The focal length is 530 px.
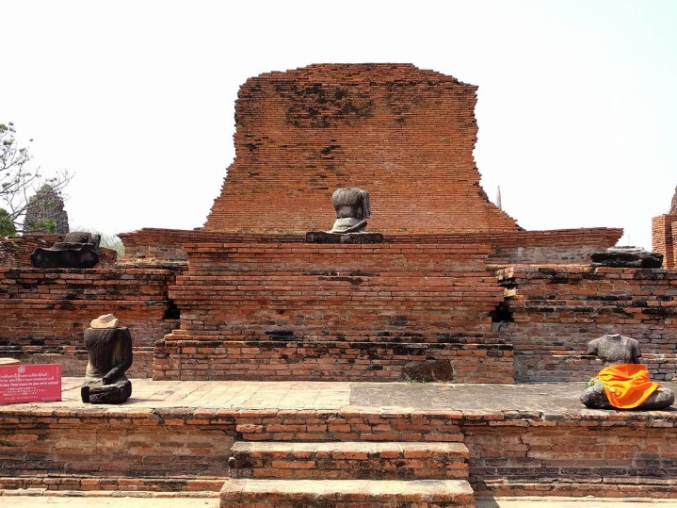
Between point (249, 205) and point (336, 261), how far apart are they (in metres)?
5.22

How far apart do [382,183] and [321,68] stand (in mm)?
3117

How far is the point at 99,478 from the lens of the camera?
410 centimetres

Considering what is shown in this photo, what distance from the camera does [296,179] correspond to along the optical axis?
448 inches

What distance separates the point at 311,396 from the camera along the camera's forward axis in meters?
4.94

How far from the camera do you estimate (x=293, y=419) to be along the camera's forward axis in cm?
405

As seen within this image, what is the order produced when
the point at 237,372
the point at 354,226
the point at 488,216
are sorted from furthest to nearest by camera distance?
1. the point at 488,216
2. the point at 354,226
3. the point at 237,372

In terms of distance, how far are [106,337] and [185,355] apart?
1.14 metres

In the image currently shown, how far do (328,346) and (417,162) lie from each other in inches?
256

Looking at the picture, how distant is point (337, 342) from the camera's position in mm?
5900

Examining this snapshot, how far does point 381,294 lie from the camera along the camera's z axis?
612 centimetres

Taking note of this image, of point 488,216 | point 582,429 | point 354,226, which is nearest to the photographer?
point 582,429

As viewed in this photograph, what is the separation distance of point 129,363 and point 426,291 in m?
3.21

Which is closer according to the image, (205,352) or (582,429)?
(582,429)

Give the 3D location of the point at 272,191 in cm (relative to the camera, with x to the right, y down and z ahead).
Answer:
(-139, -131, 1131)

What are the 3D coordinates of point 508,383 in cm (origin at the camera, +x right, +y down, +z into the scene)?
(186, 141, 572)

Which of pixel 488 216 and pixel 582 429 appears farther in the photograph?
pixel 488 216

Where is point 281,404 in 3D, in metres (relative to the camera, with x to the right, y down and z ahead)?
(-0.49, 1.29, 4.52)

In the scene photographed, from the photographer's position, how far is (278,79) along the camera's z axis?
39.8 ft

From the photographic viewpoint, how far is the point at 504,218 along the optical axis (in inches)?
434

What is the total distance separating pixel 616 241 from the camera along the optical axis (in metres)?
9.98

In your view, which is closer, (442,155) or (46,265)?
(46,265)

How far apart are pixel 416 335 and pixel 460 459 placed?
230 centimetres
